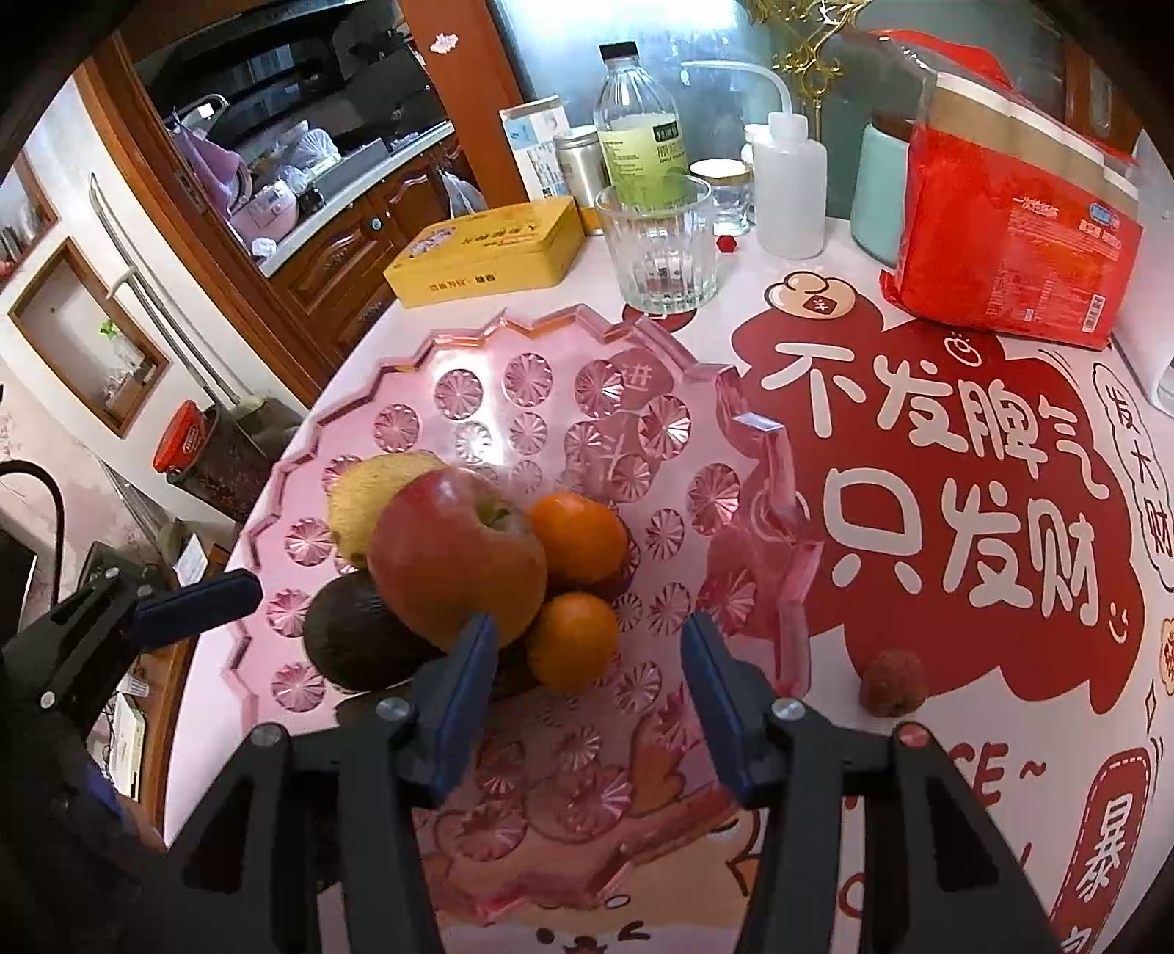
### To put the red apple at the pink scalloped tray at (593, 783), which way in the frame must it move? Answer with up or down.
down

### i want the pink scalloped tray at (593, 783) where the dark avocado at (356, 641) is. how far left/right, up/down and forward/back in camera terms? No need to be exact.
10 cm to the left, 4 cm up, 3 cm forward

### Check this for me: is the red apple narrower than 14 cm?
yes

